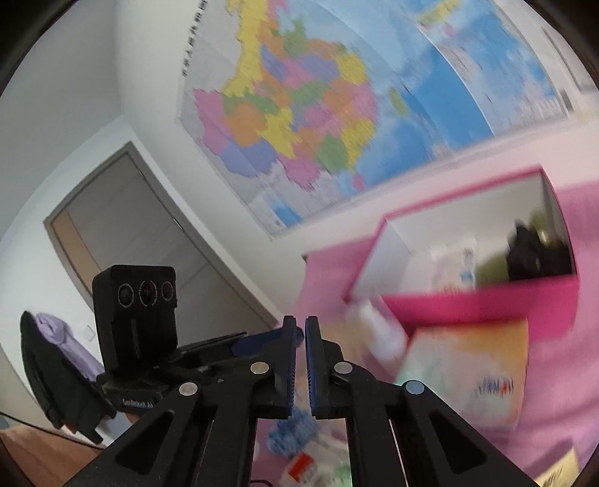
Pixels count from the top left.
<question>What is the true 3D distance from point [312, 365] to the pink box at pixel [487, 304]?</question>
<answer>~16.6 centimeters</answer>
<question>Is point [463, 207] at a shallower depth than point [118, 339]?</question>
<answer>no</answer>
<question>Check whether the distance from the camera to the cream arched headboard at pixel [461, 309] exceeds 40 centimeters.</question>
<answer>no cream arched headboard visible</answer>
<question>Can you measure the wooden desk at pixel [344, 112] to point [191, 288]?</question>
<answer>no wooden desk in view</answer>
